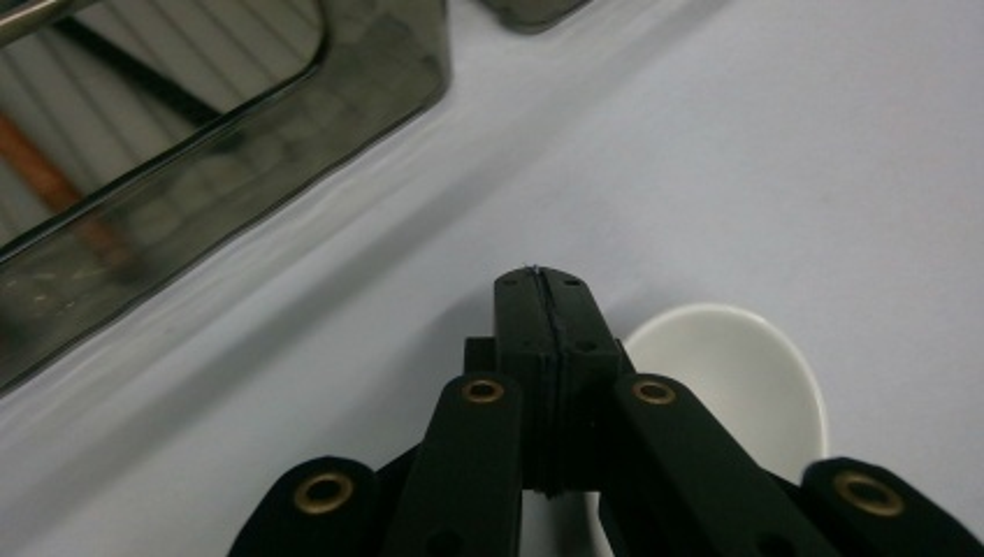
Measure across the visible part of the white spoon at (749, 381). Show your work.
True size ≈ 3.7 cm
Edge pixels: (663, 313), (827, 442)
Size in the image = √((827 − 663)² + (442 − 313)²) = 209 px
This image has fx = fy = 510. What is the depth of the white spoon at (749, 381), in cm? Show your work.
Distance = focal length × true size / size in the image = 510 × 3.7 / 209 = 9.0 cm
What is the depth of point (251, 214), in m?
0.120
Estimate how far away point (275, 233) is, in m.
0.124
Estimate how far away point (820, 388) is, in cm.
10.4
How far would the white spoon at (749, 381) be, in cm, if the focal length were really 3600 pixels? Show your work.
Distance = focal length × true size / size in the image = 3600 × 3.7 / 209 = 63.7 cm
